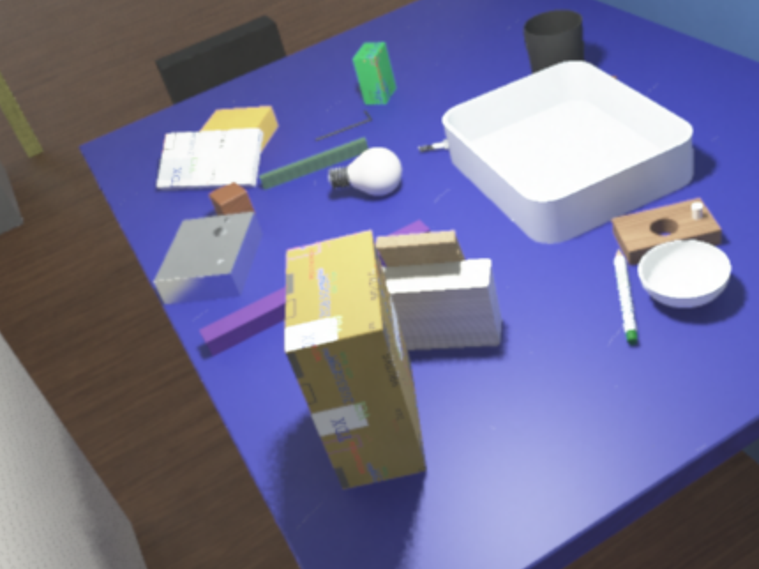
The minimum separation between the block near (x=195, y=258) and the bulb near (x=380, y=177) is 9.8 cm.
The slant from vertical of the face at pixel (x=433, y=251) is 20°.
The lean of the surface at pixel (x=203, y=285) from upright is 2°.
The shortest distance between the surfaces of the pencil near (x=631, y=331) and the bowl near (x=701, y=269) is 1.6 cm.
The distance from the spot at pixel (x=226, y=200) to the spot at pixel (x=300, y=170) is 12.0 cm.
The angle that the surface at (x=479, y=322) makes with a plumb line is 0°.
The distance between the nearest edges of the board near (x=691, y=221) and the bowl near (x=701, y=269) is 1.6 cm.
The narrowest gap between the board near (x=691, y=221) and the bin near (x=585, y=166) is 2.1 cm.
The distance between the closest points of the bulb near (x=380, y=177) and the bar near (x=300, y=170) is 7.0 cm.
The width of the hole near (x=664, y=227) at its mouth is 2.9 cm.
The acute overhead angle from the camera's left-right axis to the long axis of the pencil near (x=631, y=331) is 83°.
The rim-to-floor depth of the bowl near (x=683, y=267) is 2.6 cm.
